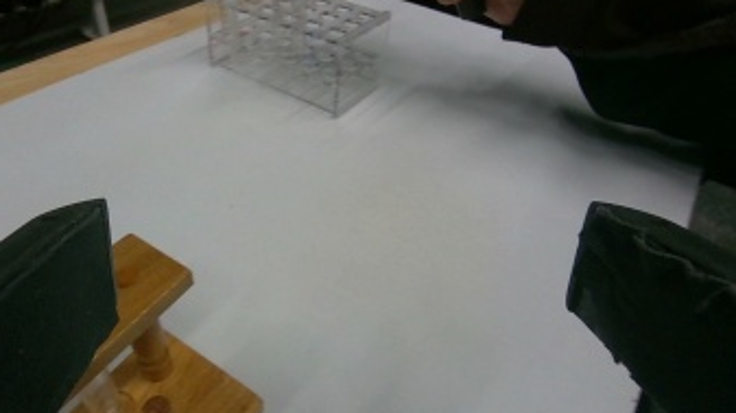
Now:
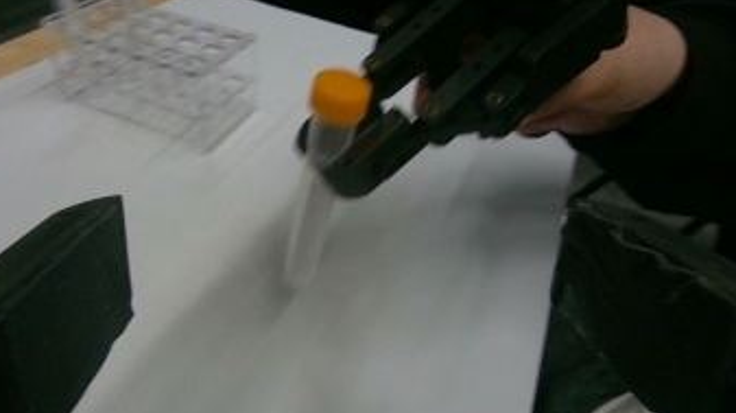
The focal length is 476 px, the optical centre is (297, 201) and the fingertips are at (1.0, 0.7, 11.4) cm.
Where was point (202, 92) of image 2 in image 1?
[337, 62]
